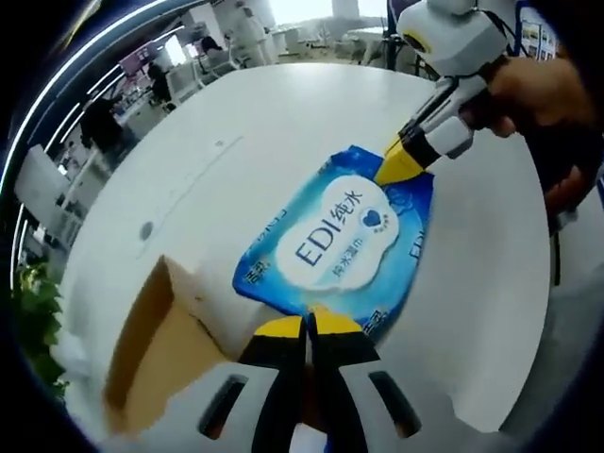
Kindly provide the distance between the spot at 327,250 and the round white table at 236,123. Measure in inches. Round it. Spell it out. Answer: Fourteen inches
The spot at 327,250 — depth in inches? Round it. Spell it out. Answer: Six inches
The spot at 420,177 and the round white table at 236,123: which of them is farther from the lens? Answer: The round white table at 236,123
